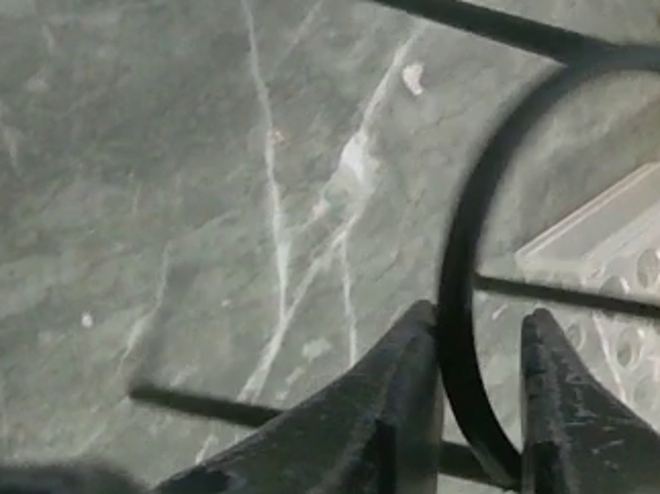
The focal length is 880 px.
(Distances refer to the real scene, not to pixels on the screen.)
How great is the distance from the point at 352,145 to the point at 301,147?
1.6 cm

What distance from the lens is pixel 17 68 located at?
22.2 centimetres

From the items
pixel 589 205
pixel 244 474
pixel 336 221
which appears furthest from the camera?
pixel 589 205

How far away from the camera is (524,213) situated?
11.53 inches

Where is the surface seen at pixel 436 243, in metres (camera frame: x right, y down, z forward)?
(0.034, -0.001, 0.277)

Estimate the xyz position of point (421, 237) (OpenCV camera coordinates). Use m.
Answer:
(0.029, -0.003, 0.275)

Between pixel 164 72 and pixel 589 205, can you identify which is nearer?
pixel 164 72

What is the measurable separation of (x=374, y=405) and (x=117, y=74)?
15.7cm

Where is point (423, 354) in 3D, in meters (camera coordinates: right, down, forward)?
(0.013, 0.014, 0.118)

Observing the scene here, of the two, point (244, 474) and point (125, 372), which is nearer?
point (244, 474)

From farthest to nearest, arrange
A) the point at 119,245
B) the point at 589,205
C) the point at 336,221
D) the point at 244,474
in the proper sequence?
the point at 589,205, the point at 336,221, the point at 119,245, the point at 244,474

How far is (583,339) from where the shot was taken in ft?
0.989

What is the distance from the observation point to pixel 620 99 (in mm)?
312

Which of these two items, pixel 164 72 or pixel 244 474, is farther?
pixel 164 72

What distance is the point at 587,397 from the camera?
0.098 m

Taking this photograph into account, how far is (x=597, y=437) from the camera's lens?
0.086 m

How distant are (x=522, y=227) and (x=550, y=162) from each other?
0.085 feet

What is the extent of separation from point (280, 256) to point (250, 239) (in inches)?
0.40

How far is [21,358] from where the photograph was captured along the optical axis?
226 millimetres

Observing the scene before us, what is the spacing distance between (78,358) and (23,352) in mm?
12

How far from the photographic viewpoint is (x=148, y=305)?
239mm

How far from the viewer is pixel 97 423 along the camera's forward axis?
234 mm
